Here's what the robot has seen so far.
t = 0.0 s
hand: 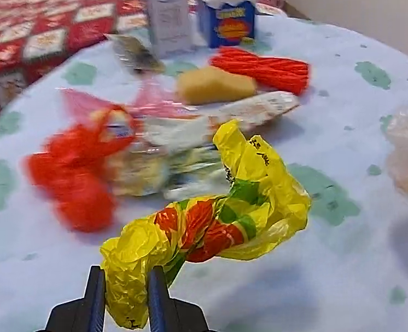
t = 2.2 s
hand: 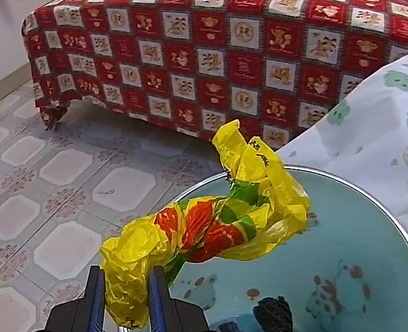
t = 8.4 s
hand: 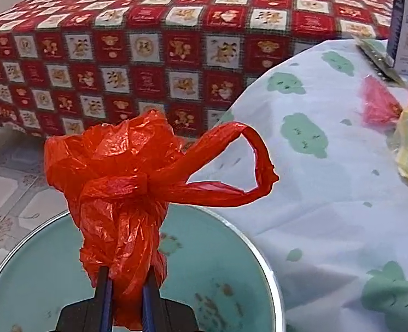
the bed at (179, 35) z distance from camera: 72.8 cm
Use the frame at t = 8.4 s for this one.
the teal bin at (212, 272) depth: 29.8 cm
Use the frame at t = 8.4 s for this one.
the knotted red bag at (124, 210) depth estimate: 11.6 cm
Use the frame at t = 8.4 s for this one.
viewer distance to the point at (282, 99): 37.2 cm
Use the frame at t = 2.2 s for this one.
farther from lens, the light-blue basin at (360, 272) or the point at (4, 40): the point at (4, 40)
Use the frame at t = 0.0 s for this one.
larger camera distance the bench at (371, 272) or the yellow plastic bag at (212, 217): the bench
